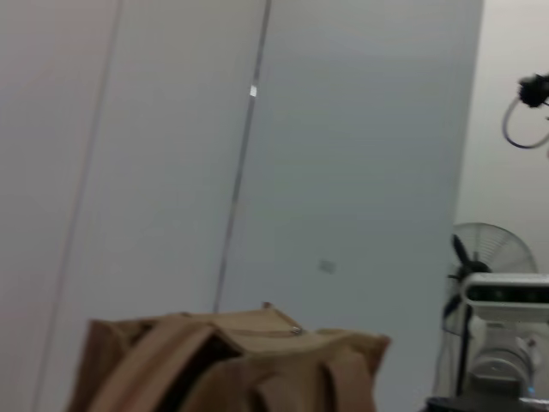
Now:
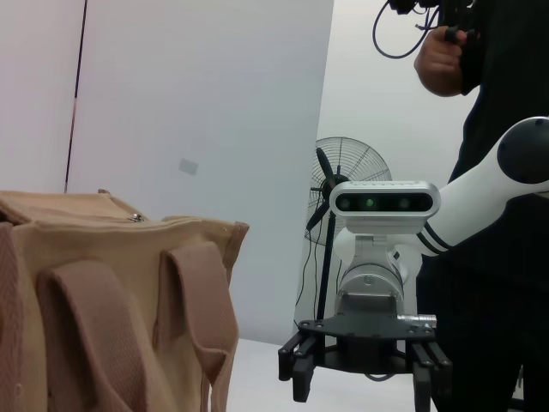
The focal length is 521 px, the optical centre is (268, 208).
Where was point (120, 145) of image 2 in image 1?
[266, 248]
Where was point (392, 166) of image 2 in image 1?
[537, 253]
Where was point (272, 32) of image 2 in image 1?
[402, 145]
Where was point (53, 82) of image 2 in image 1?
[214, 198]
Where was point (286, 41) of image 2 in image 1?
[416, 153]
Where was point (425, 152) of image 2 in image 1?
out of view
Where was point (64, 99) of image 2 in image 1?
[222, 210]
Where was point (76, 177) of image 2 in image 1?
[229, 276]
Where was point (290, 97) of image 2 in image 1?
[421, 203]
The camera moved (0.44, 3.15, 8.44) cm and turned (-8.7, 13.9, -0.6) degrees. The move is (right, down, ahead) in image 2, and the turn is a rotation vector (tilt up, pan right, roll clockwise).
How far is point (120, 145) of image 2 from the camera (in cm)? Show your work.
Same point in image 1: (266, 248)
Lens distortion: small
Without the rotation = (266, 248) rotated by (8.7, -13.9, 0.6) degrees = (137, 168)
Parallax in y = 168 - 145 = 23 px
Pixels from centre = 168 - 208 = -40 px
Depth = (focal length × move down - pixels from centre × move ahead) / parallax = (521 × 3.15 - (-40) × 8.44) / 23 = (1641.15 - (-337.6)) / 23 = 1978.75 / 23 = 86.0 cm
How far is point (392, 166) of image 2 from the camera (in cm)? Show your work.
Same point in image 1: (537, 253)
Lens distortion: small
Without the rotation = (537, 253) rotated by (8.7, -13.9, 0.6) degrees = (392, 175)
Parallax in y = 175 - 166 = 9 px, too small to triangulate
Depth ≈ 233.0 cm
